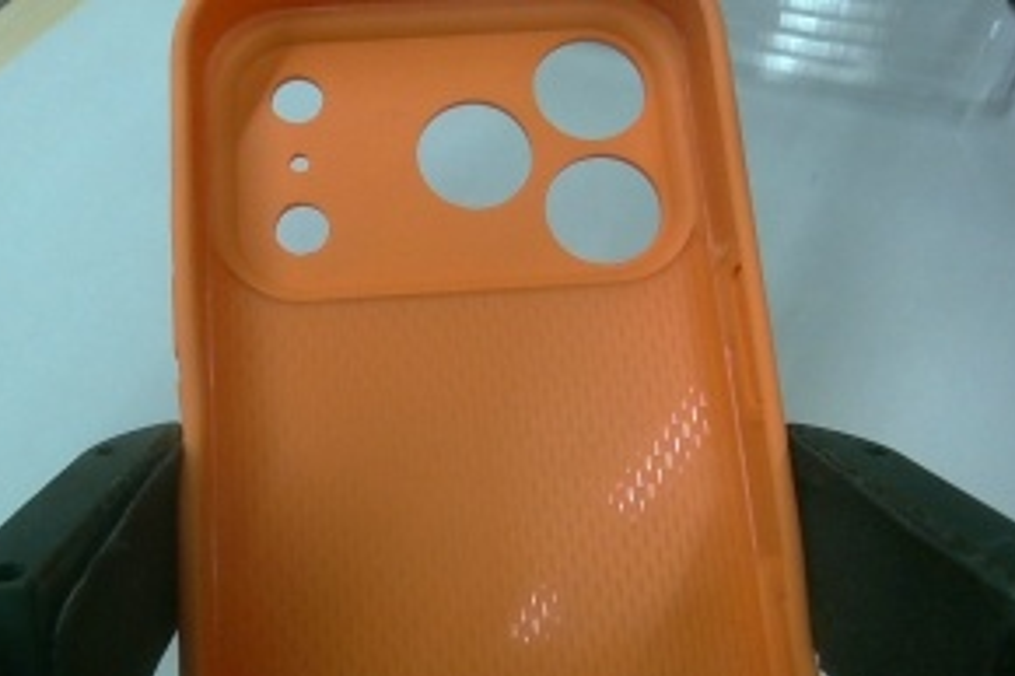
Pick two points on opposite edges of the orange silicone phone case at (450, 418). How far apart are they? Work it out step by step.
Physical span: about 6.8 cm
Endpoints: (187, 420), (782, 416)
Span in pixels = sqrt((782 - 187)^2 + (420 - 416)^2) = 595 px
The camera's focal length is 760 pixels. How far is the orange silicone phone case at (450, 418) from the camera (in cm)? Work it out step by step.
Depth = focal length * physical span / span in pixels = 760 * 6.8 / 595 = 8.7 cm
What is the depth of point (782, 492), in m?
0.085
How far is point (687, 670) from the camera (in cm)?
8.8
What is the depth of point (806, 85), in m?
0.223
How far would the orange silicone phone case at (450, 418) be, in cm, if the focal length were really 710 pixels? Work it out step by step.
Depth = focal length * physical span / span in pixels = 710 * 6.8 / 595 = 8.1 cm
